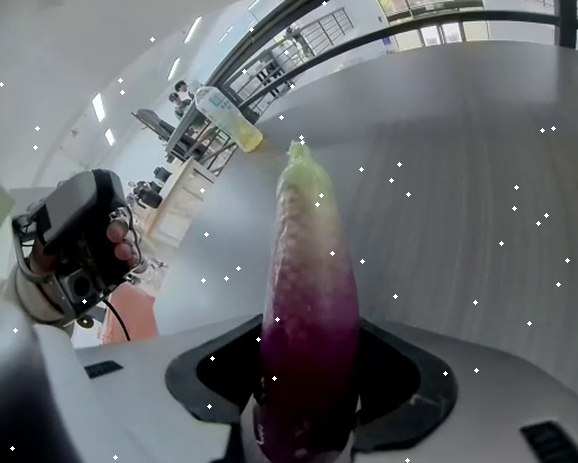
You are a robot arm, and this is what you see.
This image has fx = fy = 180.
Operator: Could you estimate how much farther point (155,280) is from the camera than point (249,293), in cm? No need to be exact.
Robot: 330
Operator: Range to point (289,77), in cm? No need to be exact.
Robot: 60
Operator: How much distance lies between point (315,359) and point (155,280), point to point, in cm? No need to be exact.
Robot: 469
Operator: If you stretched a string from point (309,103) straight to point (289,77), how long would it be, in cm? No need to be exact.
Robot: 40
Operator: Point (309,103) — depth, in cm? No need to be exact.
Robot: 38
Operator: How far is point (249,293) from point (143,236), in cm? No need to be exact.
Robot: 183
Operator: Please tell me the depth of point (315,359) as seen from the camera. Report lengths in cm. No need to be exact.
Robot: 6
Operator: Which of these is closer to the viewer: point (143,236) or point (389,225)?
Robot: point (389,225)
